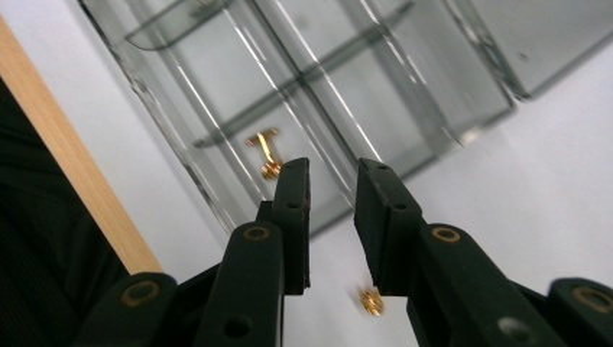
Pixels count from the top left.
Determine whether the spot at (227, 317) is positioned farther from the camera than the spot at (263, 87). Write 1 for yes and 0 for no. 0
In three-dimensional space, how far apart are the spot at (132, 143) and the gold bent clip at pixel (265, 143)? Going straight from the spot at (132, 143) to the gold bent clip at pixel (265, 143) covers 73 millimetres.
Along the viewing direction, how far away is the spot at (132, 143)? The distance between the lens and the spot at (132, 143) is 171 millimetres.
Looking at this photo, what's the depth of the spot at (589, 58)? The distance from the camera to the spot at (589, 58) is 164 millimetres.
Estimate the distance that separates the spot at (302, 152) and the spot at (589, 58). Between the spot at (302, 152) and the spot at (589, 58), the distance is 158 millimetres.
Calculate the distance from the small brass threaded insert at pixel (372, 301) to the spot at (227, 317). The distance from the small brass threaded insert at pixel (372, 301) to the spot at (227, 317) is 134 millimetres.
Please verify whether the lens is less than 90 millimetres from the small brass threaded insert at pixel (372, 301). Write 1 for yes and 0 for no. 0
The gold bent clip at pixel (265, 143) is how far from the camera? In this image, the depth of the gold bent clip at pixel (265, 143) is roughly 166 millimetres.
